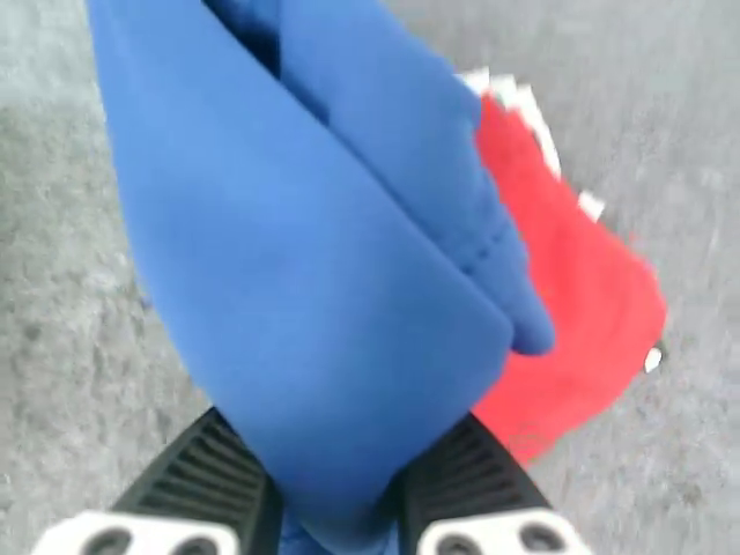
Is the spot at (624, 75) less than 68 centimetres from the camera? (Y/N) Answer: Y.
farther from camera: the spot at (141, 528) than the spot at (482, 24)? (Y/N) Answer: N.
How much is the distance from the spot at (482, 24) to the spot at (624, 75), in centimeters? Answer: 9.4 centimetres.
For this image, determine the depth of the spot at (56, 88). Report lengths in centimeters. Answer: 30.6 centimetres.
